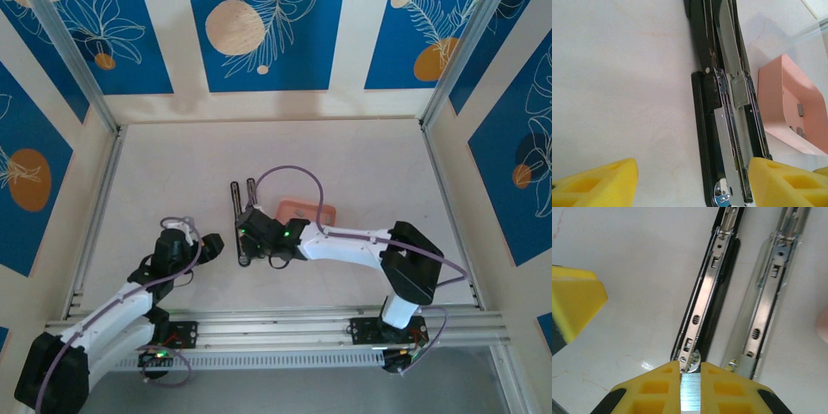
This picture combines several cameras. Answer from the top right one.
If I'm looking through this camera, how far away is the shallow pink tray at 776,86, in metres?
Maybe 0.247 metres.

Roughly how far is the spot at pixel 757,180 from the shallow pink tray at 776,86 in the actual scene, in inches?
Around 7.9 inches.

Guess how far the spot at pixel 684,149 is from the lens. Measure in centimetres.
Looks like 16.8 centimetres.

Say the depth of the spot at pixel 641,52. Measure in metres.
The spot at pixel 641,52 sits about 0.163 metres away.

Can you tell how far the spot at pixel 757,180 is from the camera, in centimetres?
Around 8.2 centimetres.

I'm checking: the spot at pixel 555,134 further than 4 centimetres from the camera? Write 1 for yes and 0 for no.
1

